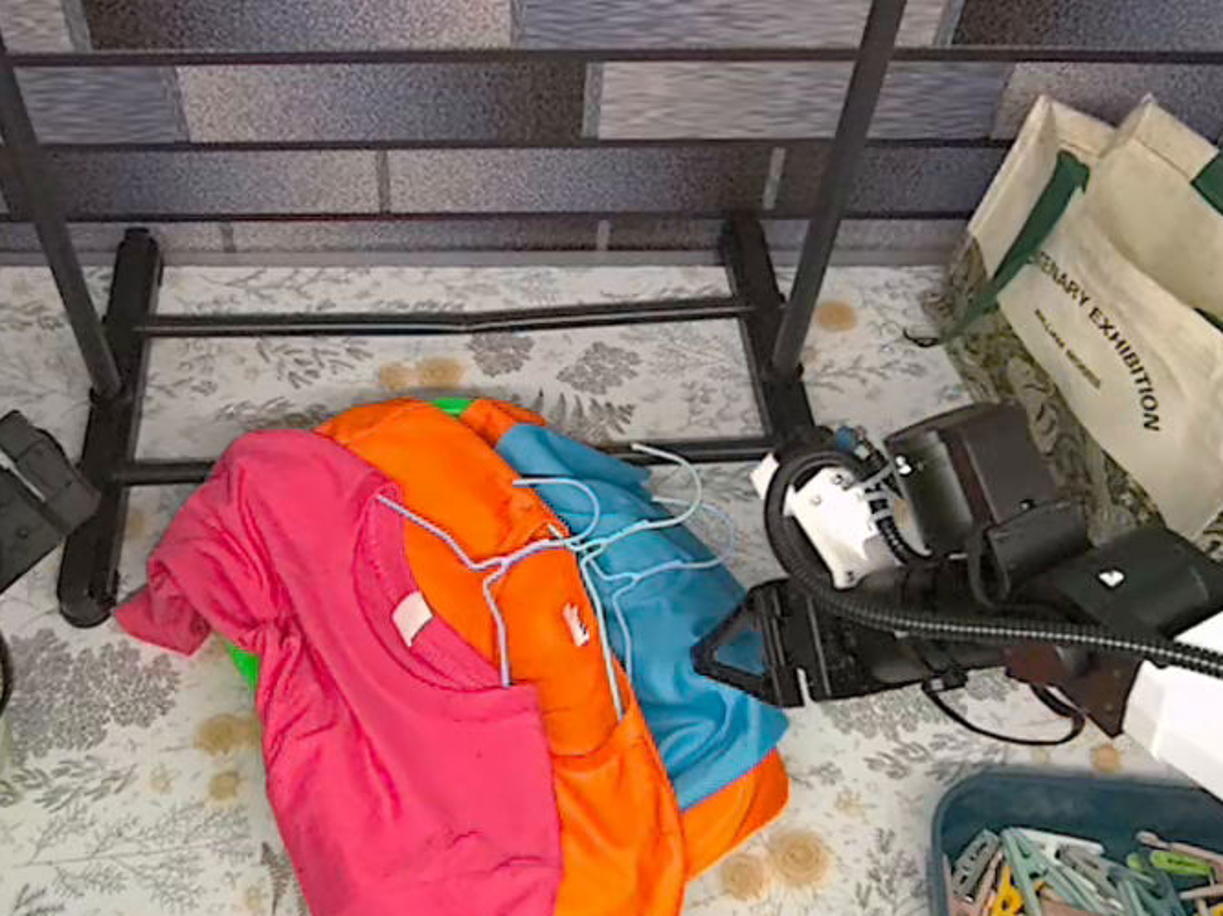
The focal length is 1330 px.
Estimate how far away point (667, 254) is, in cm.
127.2
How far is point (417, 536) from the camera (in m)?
0.917
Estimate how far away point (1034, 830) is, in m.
0.880
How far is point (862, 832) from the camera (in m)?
0.903
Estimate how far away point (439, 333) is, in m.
1.166
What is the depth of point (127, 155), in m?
1.193
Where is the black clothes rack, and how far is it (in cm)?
(762, 322), 115.1 cm
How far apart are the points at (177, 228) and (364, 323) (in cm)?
20.8
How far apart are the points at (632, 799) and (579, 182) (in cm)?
60.3
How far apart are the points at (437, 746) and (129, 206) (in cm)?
64.0
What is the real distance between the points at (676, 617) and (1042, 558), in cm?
29.4
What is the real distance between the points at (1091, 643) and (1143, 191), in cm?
63.7
